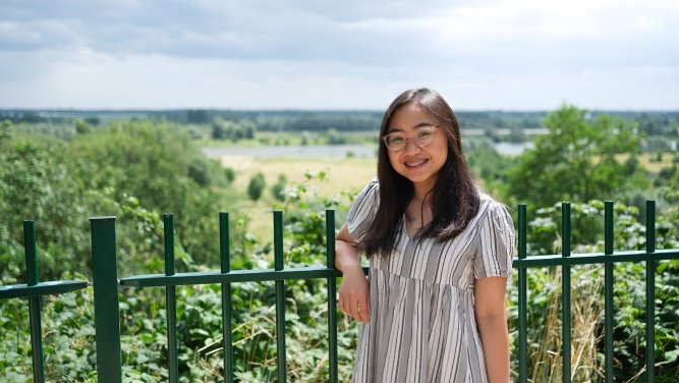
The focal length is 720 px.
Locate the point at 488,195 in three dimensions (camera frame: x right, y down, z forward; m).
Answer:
(0.43, 0.01, 2.08)

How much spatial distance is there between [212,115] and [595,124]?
65.3ft

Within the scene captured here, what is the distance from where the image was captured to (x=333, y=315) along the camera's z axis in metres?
2.35

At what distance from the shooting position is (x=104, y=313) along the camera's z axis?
2156mm

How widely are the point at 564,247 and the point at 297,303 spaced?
208 cm

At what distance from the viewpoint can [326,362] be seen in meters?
3.44

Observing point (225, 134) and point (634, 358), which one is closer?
point (634, 358)

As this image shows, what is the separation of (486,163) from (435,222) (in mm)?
23135

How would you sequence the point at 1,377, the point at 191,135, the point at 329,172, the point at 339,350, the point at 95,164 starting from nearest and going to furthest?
the point at 1,377 < the point at 339,350 < the point at 329,172 < the point at 95,164 < the point at 191,135

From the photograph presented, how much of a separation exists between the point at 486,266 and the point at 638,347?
2.02m

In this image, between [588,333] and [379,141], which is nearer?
[379,141]

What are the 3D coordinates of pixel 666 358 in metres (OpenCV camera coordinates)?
(1.54, 0.78, 3.41)

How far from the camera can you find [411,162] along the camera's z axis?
2.04m

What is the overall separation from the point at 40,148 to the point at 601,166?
13642mm

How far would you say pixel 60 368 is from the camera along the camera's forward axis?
317 centimetres

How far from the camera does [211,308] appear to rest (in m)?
3.84

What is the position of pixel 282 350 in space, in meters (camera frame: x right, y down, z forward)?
(-0.18, 0.52, 2.35)

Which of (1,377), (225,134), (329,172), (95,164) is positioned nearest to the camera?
(1,377)

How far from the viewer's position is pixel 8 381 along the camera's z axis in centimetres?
302

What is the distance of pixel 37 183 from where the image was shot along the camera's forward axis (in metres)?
8.70

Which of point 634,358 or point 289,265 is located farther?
point 289,265

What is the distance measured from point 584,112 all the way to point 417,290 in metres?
18.5

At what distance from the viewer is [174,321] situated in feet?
7.41
